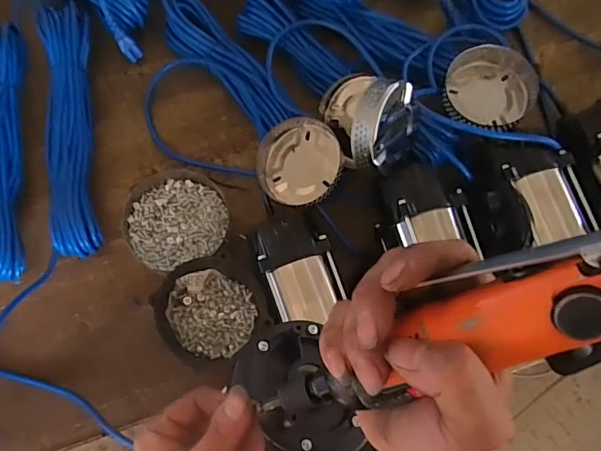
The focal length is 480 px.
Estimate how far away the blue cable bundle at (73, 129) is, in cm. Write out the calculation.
Endpoints: (60, 3), (78, 258)
Physical size ≈ 34.0 cm
Size in the image = √((78 - 60)² + (258 - 3)²) = 256 px
Depth = focal length · physical size / size in the image = 480 · 34.0 / 256 = 63.8 cm
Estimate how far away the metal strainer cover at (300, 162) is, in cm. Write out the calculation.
Endpoints: (300, 116), (300, 207)
Physical size ≈ 11.2 cm
Size in the image = 207 - 116 = 91 px
Depth = focal length · physical size / size in the image = 480 · 11.2 / 91 = 59.1 cm
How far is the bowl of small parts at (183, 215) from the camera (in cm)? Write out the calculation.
Endpoints: (125, 238), (224, 198)
Physical size ≈ 13.9 cm
Size in the image = √((224 - 125)² + (238 - 198)²) = 107 px
Depth = focal length · physical size / size in the image = 480 · 13.9 / 107 = 62.4 cm
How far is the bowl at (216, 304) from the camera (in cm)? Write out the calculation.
Endpoints: (169, 349), (247, 270)
Physical size ≈ 13.7 cm
Size in the image = √((247 - 169)² + (349 - 270)²) = 111 px
Depth = focal length · physical size / size in the image = 480 · 13.7 / 111 = 59.2 cm
